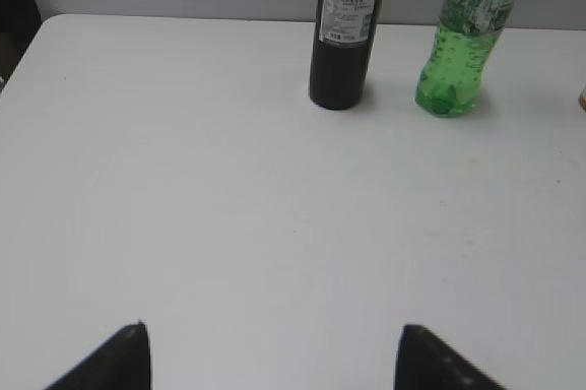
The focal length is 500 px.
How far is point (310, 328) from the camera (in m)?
0.369
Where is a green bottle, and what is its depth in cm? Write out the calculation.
Pixel: (471, 24)
Edges: (434, 42), (485, 61)
Size in pixels = √((485 − 434)² + (61 − 42)²) = 54 px
Actual size ≈ 5.1 cm
Depth = focal length × actual size ÷ size in pixels = 500 × 5.1 ÷ 54 = 47.2 cm
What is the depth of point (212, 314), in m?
0.374
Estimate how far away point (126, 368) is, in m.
0.100
